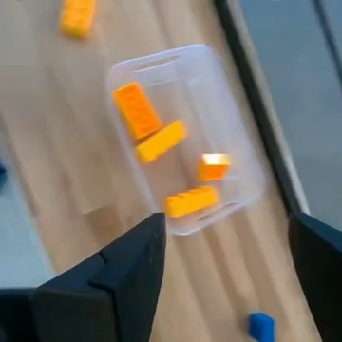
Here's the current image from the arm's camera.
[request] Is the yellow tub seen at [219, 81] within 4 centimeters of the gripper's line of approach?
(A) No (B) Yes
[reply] B
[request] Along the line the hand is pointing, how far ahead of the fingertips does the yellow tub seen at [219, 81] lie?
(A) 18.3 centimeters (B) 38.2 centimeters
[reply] B
